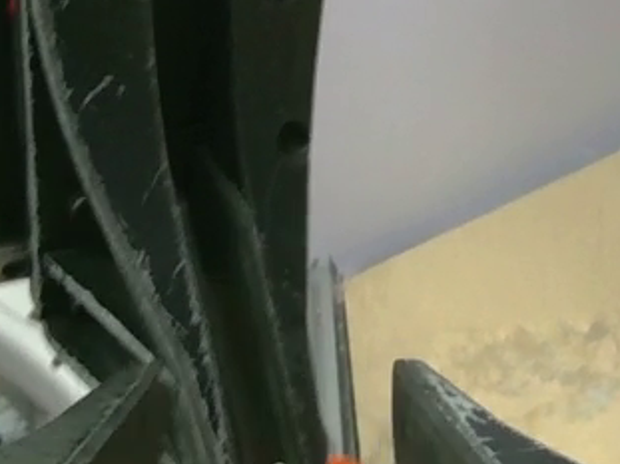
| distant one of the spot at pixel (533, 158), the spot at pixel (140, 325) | the spot at pixel (533, 158) |
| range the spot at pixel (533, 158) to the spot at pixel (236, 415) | 58cm |
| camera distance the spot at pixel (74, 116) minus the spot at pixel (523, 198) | -55cm |
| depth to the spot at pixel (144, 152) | 16cm |
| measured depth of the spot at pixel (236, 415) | 17cm |
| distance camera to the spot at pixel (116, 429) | 11cm |
